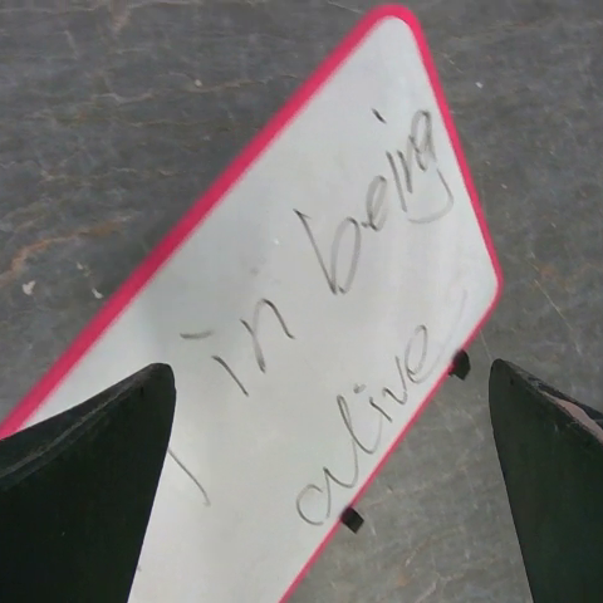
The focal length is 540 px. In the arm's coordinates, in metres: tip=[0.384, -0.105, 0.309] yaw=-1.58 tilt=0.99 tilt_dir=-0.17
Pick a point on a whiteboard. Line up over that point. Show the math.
Whiteboard: at (310, 295)
Spot straight below the gripper: (263, 362)
Error right in the picture ≈ 0.026 m
Error up in the picture ≈ 0.036 m
Picture right, in the arm's axes = (cos(yaw), sin(yaw)) = (cos(-1.58), sin(-1.58)) = (-0.009, -1.000)
Picture up, in the arm's axes = (-sin(yaw), cos(yaw)) = (1.000, -0.009)
Move = error right × picture right + error up × picture up = 0.026 × (-0.009, -1.000) + 0.036 × (1.000, -0.009) = (0.036, -0.026) m
Target = tip + move = (0.384, -0.105) + (0.036, -0.026) = (0.420, -0.131) m
Distance to move = √(0.036² + (-0.026)²) = 0.044 m
Lined up before the move (within 0.02 m)? 0.044 ≥ 0.02, so no
